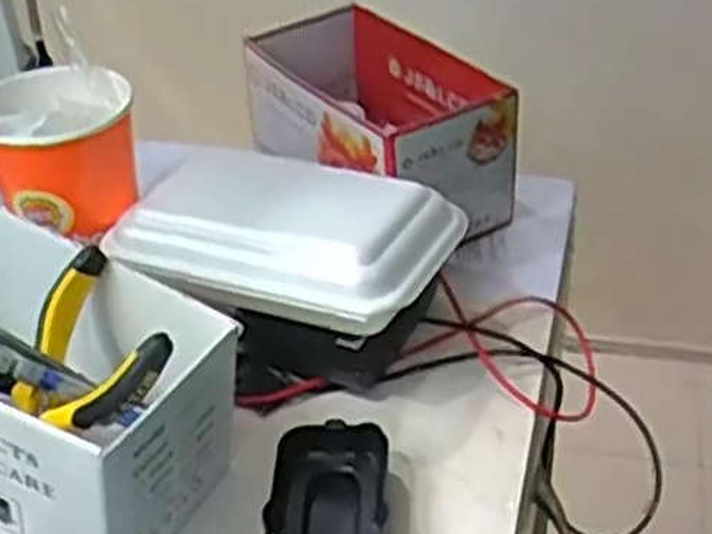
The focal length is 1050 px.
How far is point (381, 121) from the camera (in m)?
0.643
